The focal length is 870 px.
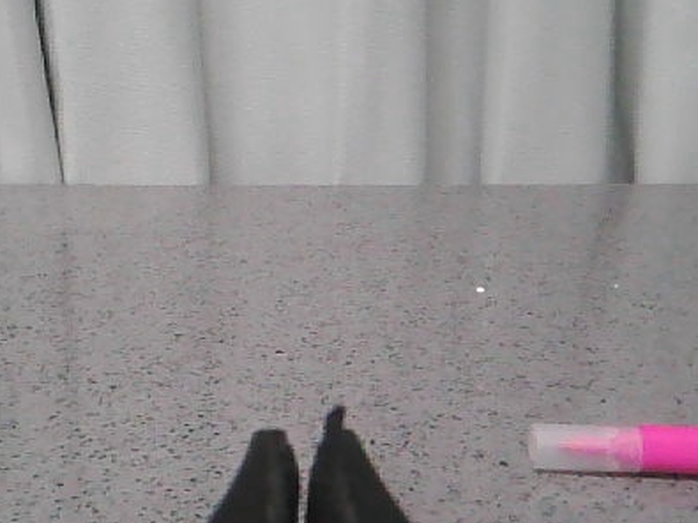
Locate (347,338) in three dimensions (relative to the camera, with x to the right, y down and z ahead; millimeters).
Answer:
(-1, 35, 396)

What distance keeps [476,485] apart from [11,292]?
0.265 metres

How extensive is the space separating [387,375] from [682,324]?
15.3 cm

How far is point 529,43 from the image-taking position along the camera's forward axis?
609 mm

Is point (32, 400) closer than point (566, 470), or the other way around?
point (566, 470)

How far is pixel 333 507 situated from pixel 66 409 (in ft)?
0.870

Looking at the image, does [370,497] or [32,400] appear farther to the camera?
[32,400]

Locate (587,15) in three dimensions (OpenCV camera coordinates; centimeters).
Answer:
(16.6, -17.2, 61.6)

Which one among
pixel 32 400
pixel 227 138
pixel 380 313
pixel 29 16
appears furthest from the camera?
pixel 227 138

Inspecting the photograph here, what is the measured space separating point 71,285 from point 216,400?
0.149m

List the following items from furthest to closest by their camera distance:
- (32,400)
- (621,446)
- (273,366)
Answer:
(273,366), (32,400), (621,446)

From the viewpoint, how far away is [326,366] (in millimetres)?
370

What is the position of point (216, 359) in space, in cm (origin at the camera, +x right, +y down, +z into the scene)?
(-5.7, 4.2, 37.4)

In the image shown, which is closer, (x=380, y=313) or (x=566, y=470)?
(x=566, y=470)

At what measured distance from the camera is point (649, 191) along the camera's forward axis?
25.01 inches

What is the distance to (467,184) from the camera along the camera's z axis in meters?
0.658

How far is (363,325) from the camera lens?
1.340ft

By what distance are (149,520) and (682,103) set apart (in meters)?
0.513

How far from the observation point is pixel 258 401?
340mm

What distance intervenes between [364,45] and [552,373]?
30.3 cm

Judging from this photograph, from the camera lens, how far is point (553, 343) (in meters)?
0.398

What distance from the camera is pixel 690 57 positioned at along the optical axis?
0.627 metres

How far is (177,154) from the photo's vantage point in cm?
61.9
